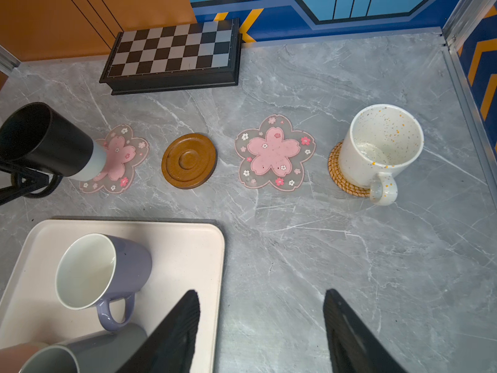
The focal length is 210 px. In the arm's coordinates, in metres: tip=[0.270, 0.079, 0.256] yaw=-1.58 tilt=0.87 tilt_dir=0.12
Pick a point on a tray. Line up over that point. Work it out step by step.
Tray: pixel (185, 246)
Where the gripper would land: (282, 281)
Gap right in the picture: about -0.159 m
Gap up in the picture: about 0.051 m
Picture right, in the arm's axes = (cos(yaw), sin(yaw)) = (cos(-1.58), sin(-1.58)) = (-0.009, -1.000)
Picture up, in the arm's axes = (-sin(yaw), cos(yaw)) = (1.000, -0.009)
Move = gap right * picture right + gap up * picture up = -0.159 * (-0.009, -1.000) + 0.051 * (1.000, -0.009) = (0.052, 0.159) m
New position = tip + move = (0.270, 0.079) + (0.052, 0.159) = (0.322, 0.238) m
Length of the move = sqrt(0.052^2 + 0.159^2) = 0.167 m
Lined up to begin with (within 0.02 m)? 0.167 >= 0.02, so no
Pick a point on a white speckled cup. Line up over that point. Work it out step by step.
White speckled cup: pixel (382, 145)
Where the gripper would land: (282, 281)
Gap right in the picture: about 0.175 m
Gap up in the picture: about 0.192 m
Picture right, in the arm's axes = (cos(yaw), sin(yaw)) = (cos(-1.58), sin(-1.58)) = (-0.009, -1.000)
Picture up, in the arm's axes = (-sin(yaw), cos(yaw)) = (1.000, -0.009)
Move = gap right * picture right + gap up * picture up = 0.175 * (-0.009, -1.000) + 0.192 * (1.000, -0.009) = (0.190, -0.177) m
New position = tip + move = (0.270, 0.079) + (0.190, -0.177) = (0.460, -0.098) m
Length of the move = sqrt(0.190^2 + (-0.177)^2) = 0.260 m
Lined up to begin with (within 0.02 m)? 0.260 >= 0.02, so no
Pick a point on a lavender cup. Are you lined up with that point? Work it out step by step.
Lavender cup: pixel (105, 266)
Where the gripper would land: (282, 281)
Gap right in the picture: about -0.283 m
Gap up in the picture: about 0.022 m
Picture right, in the arm's axes = (cos(yaw), sin(yaw)) = (cos(-1.58), sin(-1.58)) = (-0.009, -1.000)
Picture up, in the arm's axes = (-sin(yaw), cos(yaw)) = (1.000, -0.009)
Move = gap right * picture right + gap up * picture up = -0.283 * (-0.009, -1.000) + 0.022 * (1.000, -0.009) = (0.025, 0.283) m
New position = tip + move = (0.270, 0.079) + (0.025, 0.283) = (0.295, 0.362) m
Length of the move = sqrt(0.025^2 + 0.283^2) = 0.284 m
Lined up (within 0.02 m)? 0.284 >= 0.02, so no
